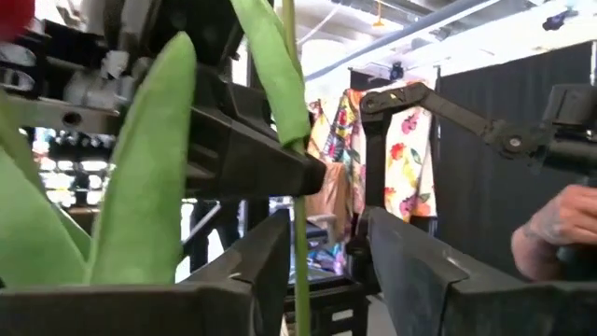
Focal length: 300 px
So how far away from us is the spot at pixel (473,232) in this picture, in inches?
That's 74.6 in.
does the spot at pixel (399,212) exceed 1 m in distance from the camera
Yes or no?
Yes.
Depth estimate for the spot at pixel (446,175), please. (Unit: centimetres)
The camera is 211.7 cm from the spot at pixel (446,175).
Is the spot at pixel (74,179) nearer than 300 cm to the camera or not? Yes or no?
Yes.
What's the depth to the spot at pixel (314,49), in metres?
The camera is 4.191 m from the spot at pixel (314,49).
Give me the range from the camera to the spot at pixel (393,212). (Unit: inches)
That's 93.8 in.
